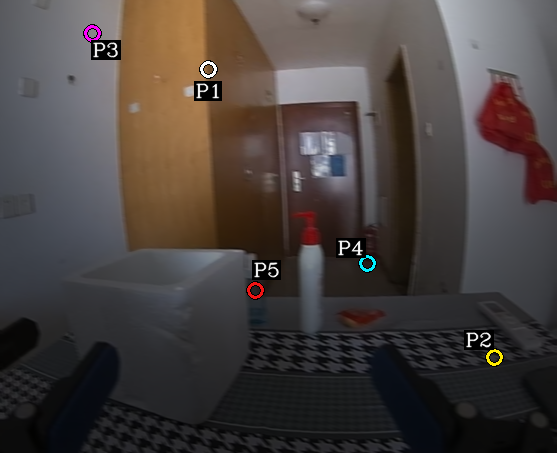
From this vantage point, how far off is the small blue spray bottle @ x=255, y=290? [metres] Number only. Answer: 0.52
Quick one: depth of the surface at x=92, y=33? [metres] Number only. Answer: 1.23
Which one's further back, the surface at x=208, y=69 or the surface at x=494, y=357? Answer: surface at x=208, y=69
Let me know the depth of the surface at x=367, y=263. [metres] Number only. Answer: 3.60
